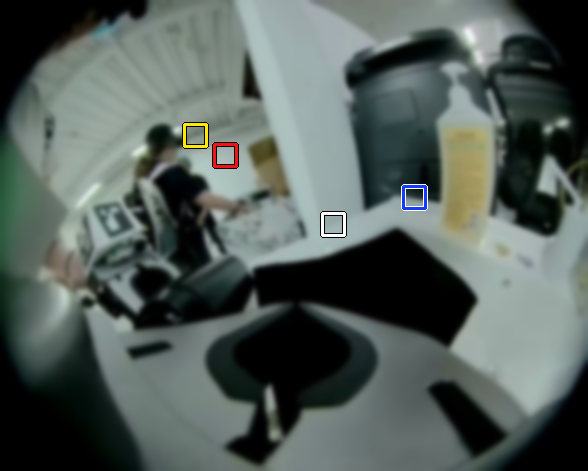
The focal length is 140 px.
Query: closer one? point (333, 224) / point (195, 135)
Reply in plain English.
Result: Point (333, 224) is closer.
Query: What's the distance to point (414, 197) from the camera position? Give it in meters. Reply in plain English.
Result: Somewhere near 0.42 m.
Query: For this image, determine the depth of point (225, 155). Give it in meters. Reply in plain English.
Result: It's roughly 3.18 m from the lens.
